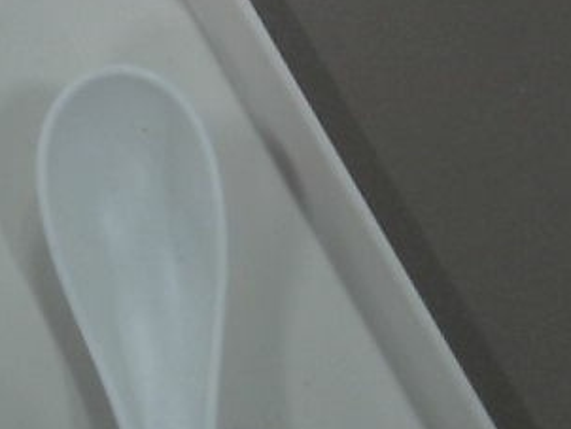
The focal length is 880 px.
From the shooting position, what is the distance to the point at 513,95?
0.692 ft

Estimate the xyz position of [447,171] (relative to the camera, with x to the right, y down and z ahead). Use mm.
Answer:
(37, -10, 203)

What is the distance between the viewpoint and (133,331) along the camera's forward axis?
16.8 cm

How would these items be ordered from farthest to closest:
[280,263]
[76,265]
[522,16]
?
[522,16]
[280,263]
[76,265]

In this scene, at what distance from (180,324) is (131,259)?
0.016 metres

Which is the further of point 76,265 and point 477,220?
point 477,220

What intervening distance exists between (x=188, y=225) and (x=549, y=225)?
3.34 inches

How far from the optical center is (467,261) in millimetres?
199

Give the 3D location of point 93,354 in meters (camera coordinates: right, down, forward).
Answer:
(-0.036, 0.027, 0.166)

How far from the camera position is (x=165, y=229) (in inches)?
6.81

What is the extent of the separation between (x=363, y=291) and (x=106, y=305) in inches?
2.19

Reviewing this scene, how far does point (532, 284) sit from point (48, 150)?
4.31 inches

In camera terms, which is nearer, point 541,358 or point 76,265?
point 76,265

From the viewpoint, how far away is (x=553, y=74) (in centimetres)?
21.4

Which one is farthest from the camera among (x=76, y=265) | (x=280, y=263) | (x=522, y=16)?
(x=522, y=16)

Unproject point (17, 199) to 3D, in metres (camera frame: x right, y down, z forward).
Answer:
(-0.056, -0.003, 0.182)

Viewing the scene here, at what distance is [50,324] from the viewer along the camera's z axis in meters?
0.178

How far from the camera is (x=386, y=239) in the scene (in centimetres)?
19.7

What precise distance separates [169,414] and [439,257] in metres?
0.070

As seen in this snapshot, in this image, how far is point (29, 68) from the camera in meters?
0.189

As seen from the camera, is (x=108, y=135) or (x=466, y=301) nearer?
(x=108, y=135)

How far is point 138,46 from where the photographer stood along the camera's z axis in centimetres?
19.5

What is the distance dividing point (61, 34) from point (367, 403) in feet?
0.341
